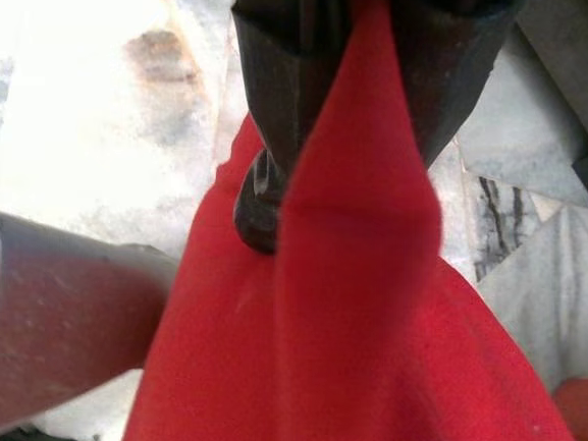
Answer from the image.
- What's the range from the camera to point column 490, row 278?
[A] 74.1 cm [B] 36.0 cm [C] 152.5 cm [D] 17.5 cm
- A
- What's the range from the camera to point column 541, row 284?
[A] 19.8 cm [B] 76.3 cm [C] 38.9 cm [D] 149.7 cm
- B
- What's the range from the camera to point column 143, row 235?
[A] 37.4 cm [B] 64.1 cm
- B
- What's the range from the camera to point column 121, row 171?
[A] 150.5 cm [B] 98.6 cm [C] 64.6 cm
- C
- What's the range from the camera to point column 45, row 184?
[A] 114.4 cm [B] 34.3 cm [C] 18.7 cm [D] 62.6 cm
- D
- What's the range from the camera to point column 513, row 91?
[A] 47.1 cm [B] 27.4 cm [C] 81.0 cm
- C
